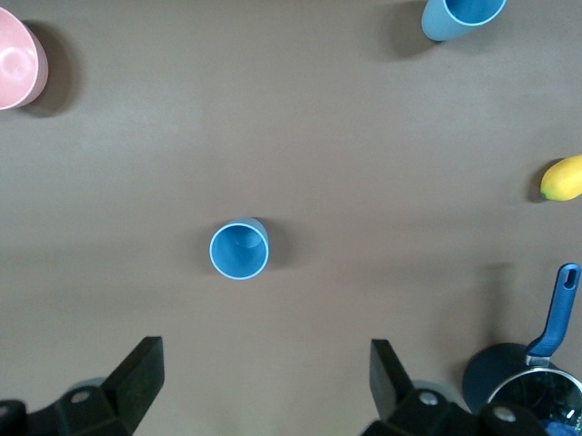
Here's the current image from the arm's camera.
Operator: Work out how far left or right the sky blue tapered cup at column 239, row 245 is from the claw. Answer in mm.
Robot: 72mm to the left.
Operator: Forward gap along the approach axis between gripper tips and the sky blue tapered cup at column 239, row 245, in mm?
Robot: 404mm.
